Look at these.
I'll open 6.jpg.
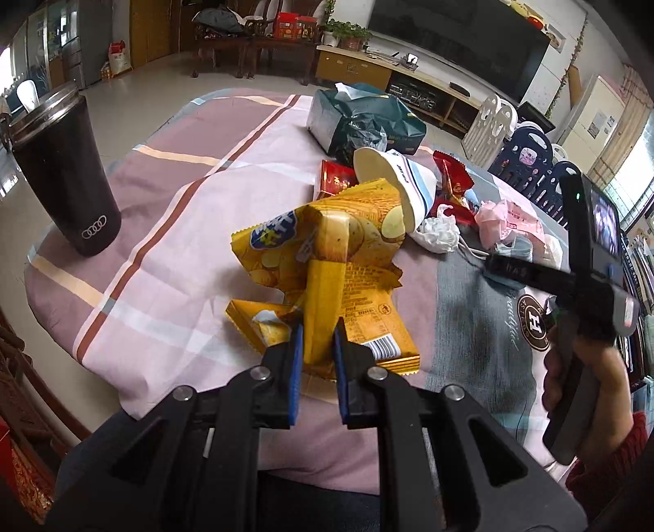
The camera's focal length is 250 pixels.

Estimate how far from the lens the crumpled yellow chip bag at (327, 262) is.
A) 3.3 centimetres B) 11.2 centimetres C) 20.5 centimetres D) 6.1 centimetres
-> B) 11.2 centimetres
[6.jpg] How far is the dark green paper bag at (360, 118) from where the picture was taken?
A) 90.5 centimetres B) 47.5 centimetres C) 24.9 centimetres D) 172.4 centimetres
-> C) 24.9 centimetres
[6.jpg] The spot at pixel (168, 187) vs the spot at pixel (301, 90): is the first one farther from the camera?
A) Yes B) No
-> B) No
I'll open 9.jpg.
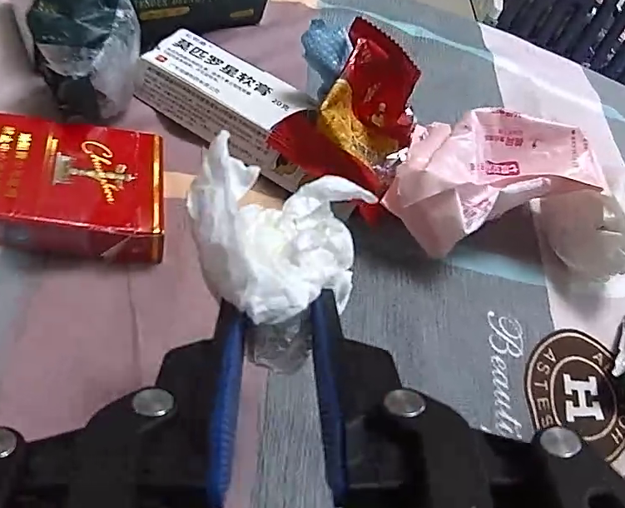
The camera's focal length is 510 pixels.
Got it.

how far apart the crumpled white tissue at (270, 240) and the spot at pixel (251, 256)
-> 0.9 centimetres
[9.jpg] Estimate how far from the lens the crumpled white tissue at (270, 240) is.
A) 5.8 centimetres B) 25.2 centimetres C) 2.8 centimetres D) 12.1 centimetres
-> D) 12.1 centimetres
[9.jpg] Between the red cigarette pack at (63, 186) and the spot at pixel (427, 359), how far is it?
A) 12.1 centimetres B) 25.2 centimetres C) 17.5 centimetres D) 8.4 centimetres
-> C) 17.5 centimetres
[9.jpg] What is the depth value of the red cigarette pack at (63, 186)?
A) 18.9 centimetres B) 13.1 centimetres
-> A) 18.9 centimetres
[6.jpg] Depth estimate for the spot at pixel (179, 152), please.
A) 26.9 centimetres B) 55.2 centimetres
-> A) 26.9 centimetres
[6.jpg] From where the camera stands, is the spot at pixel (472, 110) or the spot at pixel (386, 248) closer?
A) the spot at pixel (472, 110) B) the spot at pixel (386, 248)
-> B) the spot at pixel (386, 248)
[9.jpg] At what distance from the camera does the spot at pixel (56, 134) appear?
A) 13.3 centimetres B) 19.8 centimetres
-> B) 19.8 centimetres
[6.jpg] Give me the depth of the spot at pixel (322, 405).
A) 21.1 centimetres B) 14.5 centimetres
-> B) 14.5 centimetres
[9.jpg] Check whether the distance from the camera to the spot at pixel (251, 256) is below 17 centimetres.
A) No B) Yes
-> B) Yes
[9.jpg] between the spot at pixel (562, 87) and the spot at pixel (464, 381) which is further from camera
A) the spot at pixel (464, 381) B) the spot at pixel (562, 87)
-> B) the spot at pixel (562, 87)
